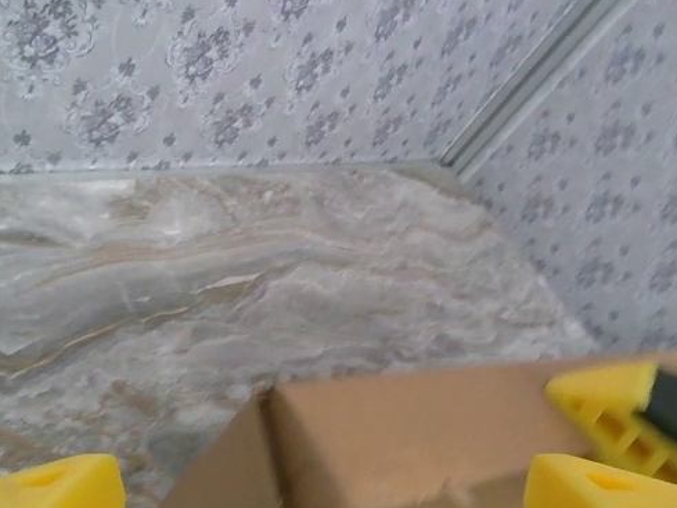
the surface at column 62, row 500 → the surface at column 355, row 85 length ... 51.9 cm
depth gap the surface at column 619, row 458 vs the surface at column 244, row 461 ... 3.2 cm
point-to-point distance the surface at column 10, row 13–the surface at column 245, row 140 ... 23.7 cm
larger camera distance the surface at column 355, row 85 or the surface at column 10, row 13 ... the surface at column 355, row 85
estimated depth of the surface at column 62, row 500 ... 7.1 cm
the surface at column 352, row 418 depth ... 16.0 cm
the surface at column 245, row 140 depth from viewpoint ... 51.3 cm
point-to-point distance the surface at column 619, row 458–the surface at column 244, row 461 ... 13.4 cm
